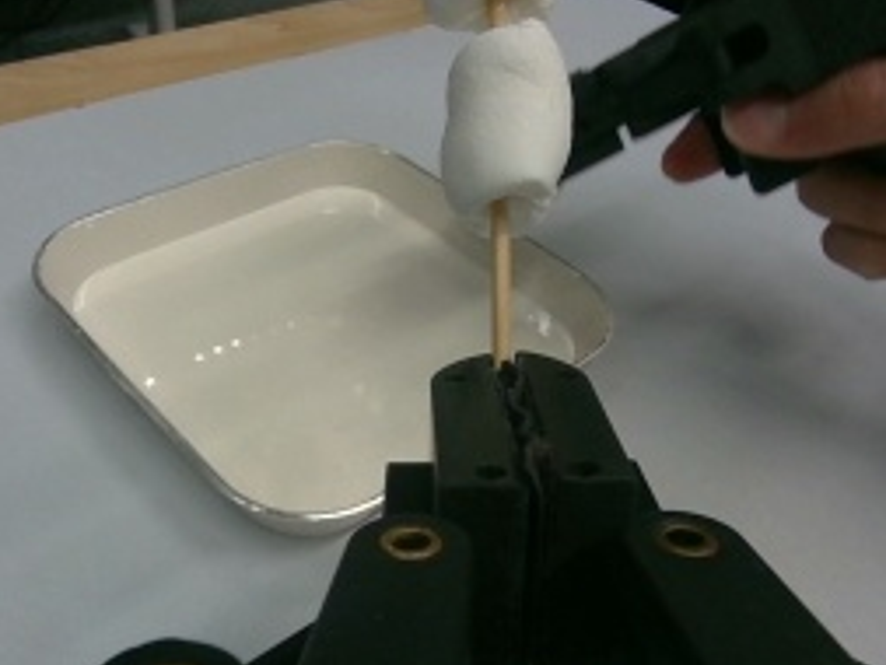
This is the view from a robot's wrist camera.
Prompt: Confirm or deny: the white marshmallow near [506, 141] is wider than 4.9 centimeters.
Response: no

Prompt: Quick question, how long is the white marshmallow near [506, 141]? Round it.
Response: It comes to about 3 centimeters.

Prompt: I'm trying to tell which is farther from the camera, the thin wooden skewer near [495, 215] or the white tray.
Response: The white tray is deeper.

